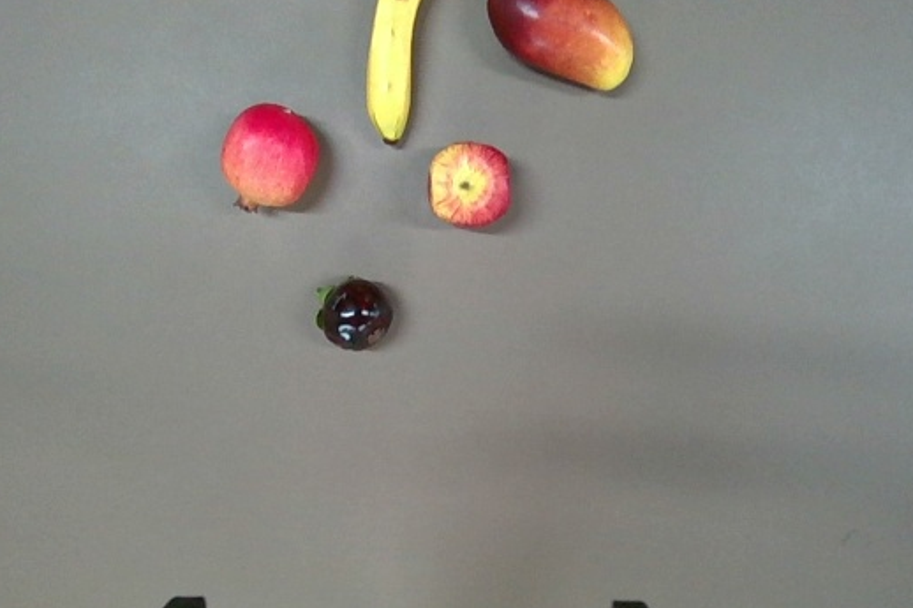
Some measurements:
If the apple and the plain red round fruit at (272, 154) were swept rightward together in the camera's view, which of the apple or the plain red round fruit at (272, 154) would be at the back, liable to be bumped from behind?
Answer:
the plain red round fruit
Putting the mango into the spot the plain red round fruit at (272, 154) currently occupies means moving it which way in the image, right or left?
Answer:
left
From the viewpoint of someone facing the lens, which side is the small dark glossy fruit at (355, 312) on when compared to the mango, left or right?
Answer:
right
